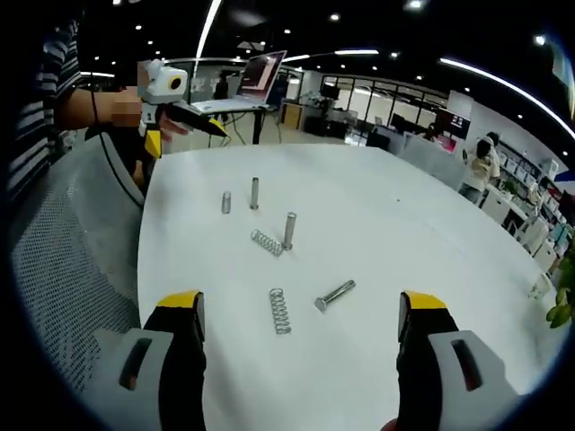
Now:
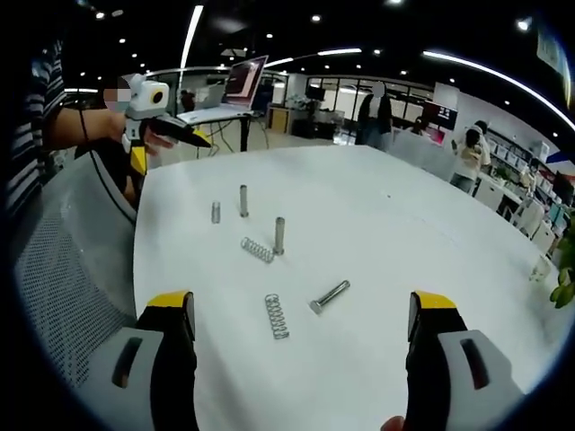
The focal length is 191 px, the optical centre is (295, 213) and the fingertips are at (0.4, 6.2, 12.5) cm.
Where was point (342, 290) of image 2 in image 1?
[347, 289]
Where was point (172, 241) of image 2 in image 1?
[181, 228]
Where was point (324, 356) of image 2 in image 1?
[324, 355]
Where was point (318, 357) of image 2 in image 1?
[318, 355]
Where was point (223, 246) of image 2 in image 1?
[232, 237]
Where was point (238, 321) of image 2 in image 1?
[241, 314]
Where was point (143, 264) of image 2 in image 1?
[149, 250]
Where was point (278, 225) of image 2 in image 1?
[289, 221]
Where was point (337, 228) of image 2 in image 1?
[346, 227]
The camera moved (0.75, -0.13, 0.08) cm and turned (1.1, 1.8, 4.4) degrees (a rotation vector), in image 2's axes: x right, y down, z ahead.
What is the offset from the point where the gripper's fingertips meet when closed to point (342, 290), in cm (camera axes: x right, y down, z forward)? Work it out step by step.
Match in image 1: (347, 289)
Lens distortion: small
With the camera's turn undone = (347, 289) rotated by (-1.1, -1.8, -4.4) degrees = (347, 289)
Parallax in x = 347 - 342 = 5 px, too small to triangulate
Depth: about 22.2 cm
Right of the camera: about 5.9 cm
Down from the camera: about 9.8 cm
From the fingertips = (right, down, depth) - fingertips = (5.9, 9.8, 22.2) - (0.4, 6.2, 12.5) = (5.5, 3.6, 9.7) cm
Between the fingers? no
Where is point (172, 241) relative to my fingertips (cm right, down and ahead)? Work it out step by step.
Match in image 1: (181, 228)
Lens distortion: too large to triangulate
Depth: about 26.2 cm
Right of the camera: about -19.9 cm
Down from the camera: about 4.6 cm
From the fingertips = (right, down, depth) - fingertips = (-19.9, 4.6, 26.2) - (0.4, 6.2, 12.5) = (-20.3, -1.6, 13.7) cm
Between the fingers? no
